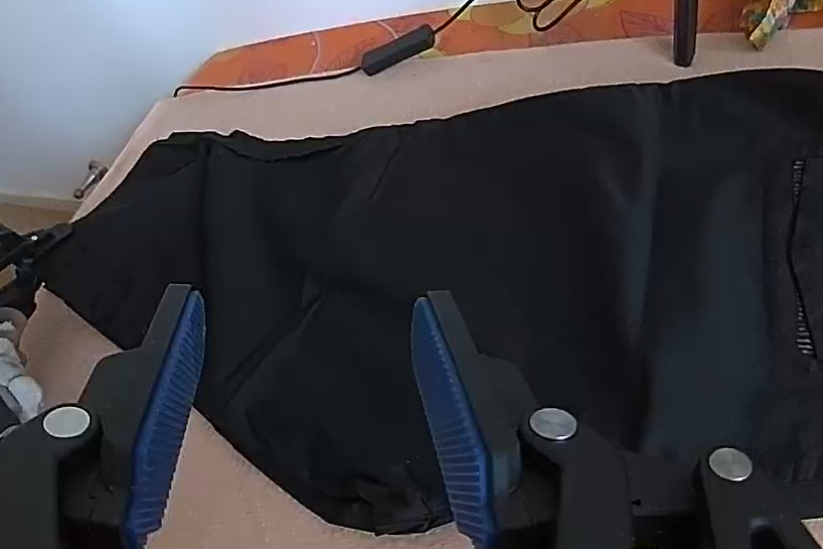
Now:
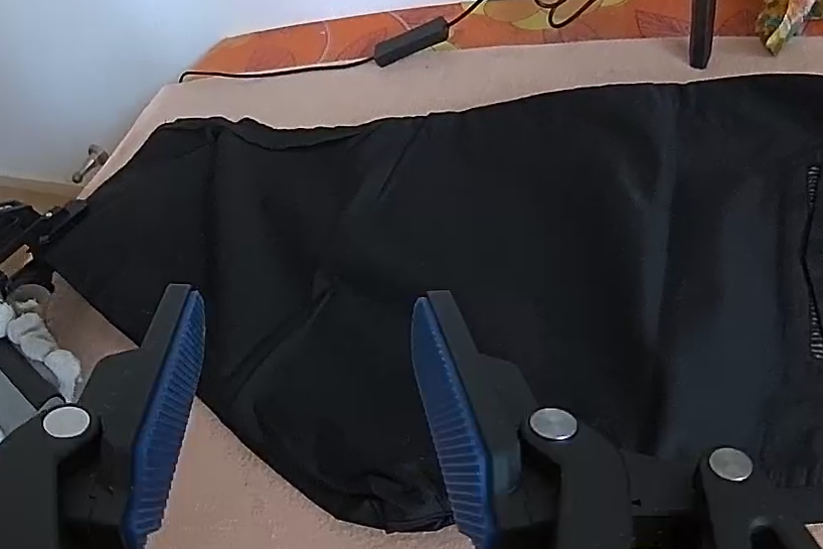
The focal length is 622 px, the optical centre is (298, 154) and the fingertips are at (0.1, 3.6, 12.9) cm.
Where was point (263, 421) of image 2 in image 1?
[254, 427]
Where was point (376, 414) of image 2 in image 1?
[365, 418]
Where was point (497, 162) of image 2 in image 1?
[482, 167]
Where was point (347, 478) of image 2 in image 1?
[336, 482]
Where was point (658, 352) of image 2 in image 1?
[642, 351]
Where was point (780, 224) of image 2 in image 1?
[765, 220]
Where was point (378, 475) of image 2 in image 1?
[365, 479]
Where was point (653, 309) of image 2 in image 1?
[636, 309]
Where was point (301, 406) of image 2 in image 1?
[293, 411]
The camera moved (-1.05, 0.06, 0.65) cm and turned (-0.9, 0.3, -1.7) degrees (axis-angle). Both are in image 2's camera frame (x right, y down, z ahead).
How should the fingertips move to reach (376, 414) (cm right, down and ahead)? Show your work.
Same point in image 1: (365, 418)
Lens distortion: too large to triangulate
Depth by eye ≈ 27.1 cm
Right of the camera ≈ 3.6 cm
Down from the camera ≈ 12.1 cm
From the fingertips = (right, down, depth) - fingertips = (3.6, 12.1, 27.1) - (0.1, 3.6, 12.9) = (3.5, 8.5, 14.2) cm
Between the fingers? no
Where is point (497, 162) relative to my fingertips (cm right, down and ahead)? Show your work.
Same point in image 1: (482, 167)
Lens distortion: too large to triangulate
Depth by eye ≈ 36.7 cm
Right of the camera ≈ 12.1 cm
Down from the camera ≈ 0.5 cm
From the fingertips = (right, down, depth) - fingertips = (12.1, 0.5, 36.7) - (0.1, 3.6, 12.9) = (12.0, -3.1, 23.8) cm
Between the fingers? no
